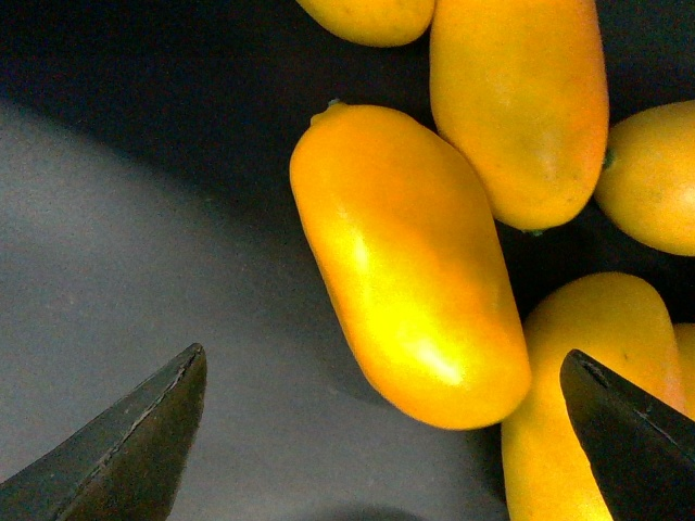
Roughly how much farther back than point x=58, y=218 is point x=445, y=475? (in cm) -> 2.4 centimeters
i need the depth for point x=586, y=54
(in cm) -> 12.7 centimeters
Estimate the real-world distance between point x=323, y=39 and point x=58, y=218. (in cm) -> 11.7 centimeters
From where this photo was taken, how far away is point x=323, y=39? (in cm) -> 16.7 centimeters
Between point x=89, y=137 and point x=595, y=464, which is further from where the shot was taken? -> point x=89, y=137
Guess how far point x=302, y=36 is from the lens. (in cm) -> 16.6 centimeters
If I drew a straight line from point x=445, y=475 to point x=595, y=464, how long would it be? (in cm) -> 9.5 centimeters
